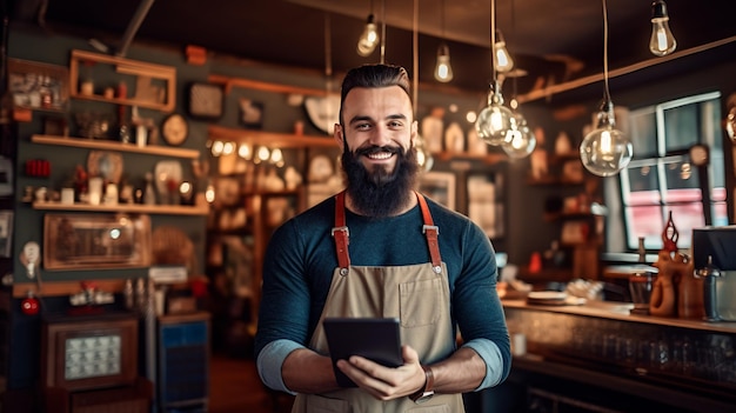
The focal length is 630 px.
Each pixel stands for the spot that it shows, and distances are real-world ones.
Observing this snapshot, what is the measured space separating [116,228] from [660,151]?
5.69 metres

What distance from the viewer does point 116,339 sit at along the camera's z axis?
4566mm

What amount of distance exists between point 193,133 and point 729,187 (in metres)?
4.81

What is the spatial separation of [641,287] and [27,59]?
4632 millimetres

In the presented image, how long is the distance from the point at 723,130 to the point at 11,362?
6294 millimetres

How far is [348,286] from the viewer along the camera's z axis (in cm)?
169

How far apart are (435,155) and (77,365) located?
4334mm

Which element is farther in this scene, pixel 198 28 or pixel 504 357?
pixel 198 28

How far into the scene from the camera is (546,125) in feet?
26.4

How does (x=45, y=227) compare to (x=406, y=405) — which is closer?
(x=406, y=405)

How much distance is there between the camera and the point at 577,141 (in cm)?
776

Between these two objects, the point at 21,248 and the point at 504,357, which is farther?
the point at 21,248

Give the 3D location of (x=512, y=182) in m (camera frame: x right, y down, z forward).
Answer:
(1.80, -0.29, 7.86)

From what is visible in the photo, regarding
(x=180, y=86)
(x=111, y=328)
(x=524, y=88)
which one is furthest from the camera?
(x=524, y=88)

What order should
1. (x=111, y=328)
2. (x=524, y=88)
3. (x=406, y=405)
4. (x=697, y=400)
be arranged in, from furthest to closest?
(x=524, y=88) > (x=111, y=328) > (x=697, y=400) > (x=406, y=405)

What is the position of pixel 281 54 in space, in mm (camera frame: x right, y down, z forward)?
(-812, -1425, 5914)

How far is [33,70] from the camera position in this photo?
4.84 meters

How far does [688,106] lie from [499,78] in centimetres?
282

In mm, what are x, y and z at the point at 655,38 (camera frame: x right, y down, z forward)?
(1418, -829, 3105)

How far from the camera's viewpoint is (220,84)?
584 cm

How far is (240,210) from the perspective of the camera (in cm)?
812

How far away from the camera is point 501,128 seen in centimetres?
328

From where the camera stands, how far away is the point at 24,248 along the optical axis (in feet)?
15.6
